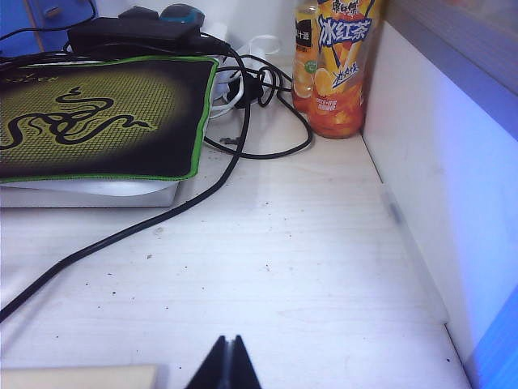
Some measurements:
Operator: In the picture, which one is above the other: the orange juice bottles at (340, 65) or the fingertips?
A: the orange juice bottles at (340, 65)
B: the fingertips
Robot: A
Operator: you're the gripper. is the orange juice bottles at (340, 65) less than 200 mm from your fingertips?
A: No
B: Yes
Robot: A
